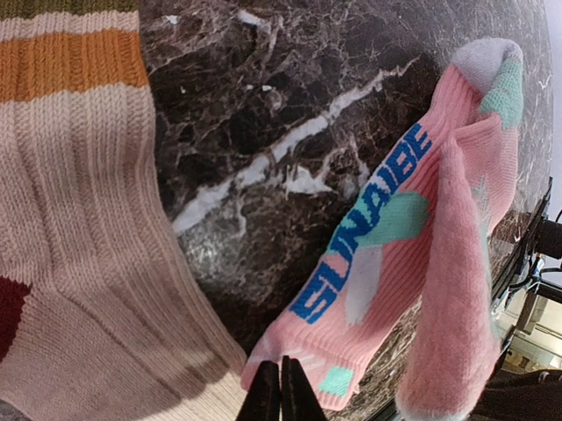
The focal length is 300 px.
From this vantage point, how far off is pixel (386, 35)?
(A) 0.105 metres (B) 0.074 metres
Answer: A
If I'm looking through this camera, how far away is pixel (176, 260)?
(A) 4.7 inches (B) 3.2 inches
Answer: B
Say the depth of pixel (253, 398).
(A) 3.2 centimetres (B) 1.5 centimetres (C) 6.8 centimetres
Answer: C
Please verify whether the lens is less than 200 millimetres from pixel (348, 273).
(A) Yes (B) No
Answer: A
